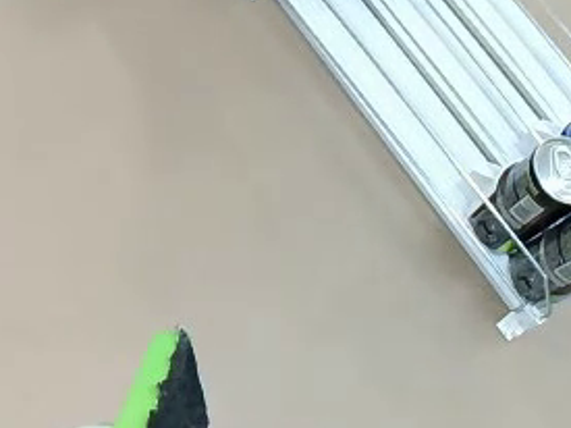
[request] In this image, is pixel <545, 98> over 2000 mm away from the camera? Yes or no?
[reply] No.
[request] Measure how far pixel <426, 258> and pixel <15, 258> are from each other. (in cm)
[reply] About 31.7 cm.
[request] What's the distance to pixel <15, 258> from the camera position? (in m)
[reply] About 0.532 m.
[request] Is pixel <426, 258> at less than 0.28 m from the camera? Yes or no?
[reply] No.
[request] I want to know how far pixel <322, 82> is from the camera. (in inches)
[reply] About 24.6 in.
